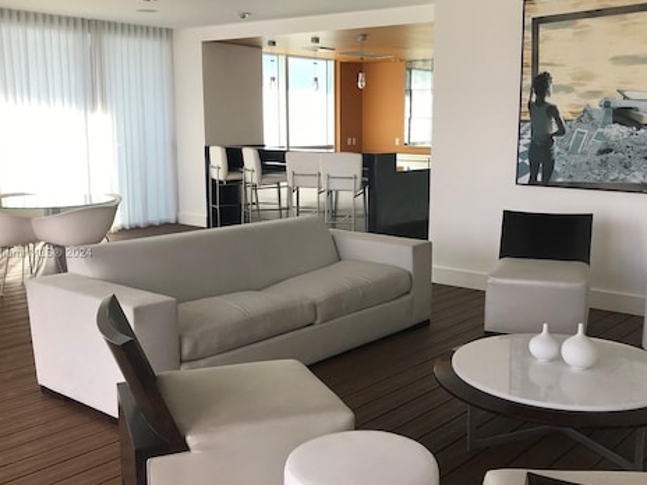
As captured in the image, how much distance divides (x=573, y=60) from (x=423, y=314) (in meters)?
2.15

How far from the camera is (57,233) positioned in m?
5.46

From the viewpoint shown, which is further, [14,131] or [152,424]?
[14,131]

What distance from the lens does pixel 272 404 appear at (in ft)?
7.62

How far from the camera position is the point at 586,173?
5065 mm

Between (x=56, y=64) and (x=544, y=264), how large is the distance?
19.4 ft

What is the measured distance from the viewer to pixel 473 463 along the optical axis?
2.83 meters

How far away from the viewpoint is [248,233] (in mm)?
4300

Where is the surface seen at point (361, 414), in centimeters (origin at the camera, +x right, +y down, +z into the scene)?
(18, 82, 332)

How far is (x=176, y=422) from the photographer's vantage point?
222 centimetres

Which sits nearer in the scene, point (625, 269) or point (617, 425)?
point (617, 425)

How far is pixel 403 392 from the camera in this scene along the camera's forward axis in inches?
142

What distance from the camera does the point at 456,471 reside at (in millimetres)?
2765

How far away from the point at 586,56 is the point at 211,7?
12.4ft

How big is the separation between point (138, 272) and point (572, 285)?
7.97ft

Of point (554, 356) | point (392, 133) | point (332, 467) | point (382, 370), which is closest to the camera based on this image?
point (332, 467)

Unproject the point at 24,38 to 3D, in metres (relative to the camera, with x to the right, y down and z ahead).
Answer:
(-3.15, -2.15, 7.65)

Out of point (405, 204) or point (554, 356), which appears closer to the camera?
point (554, 356)

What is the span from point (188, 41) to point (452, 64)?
4224 mm

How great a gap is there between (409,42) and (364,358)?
21.5 feet

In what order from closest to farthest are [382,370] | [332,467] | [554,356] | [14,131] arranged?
[332,467] → [554,356] → [382,370] → [14,131]

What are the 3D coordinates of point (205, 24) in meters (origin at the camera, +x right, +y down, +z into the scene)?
(-1.37, -2.55, 8.37)

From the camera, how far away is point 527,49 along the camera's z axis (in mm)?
5229
